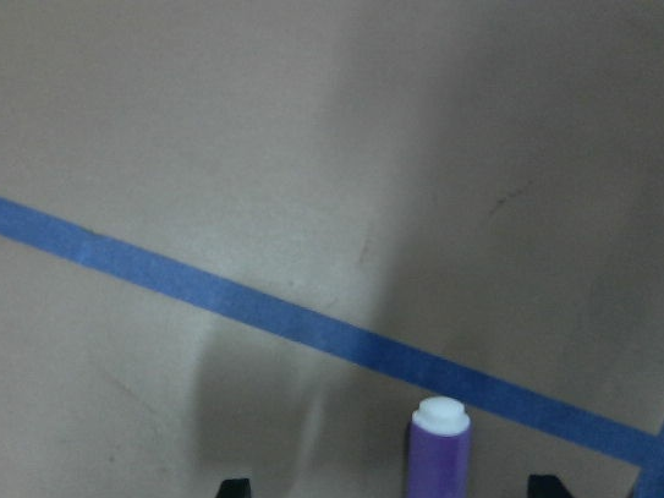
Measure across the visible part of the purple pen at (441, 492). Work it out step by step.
Real size: about 1.7 cm
Opposite edges: (405, 491), (465, 493)
Size in the image = sqrt((465 - 405)^2 + (493 - 491)^2) = 60 px
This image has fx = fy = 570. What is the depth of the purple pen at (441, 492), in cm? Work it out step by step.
Depth = focal length * real size / size in the image = 570 * 1.7 / 60 = 16.1 cm
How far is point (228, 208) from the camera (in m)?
0.154
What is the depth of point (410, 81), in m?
0.147
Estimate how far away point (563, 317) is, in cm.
15.6
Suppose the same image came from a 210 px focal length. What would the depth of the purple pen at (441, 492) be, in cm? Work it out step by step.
Depth = focal length * real size / size in the image = 210 * 1.7 / 60 = 6.0 cm
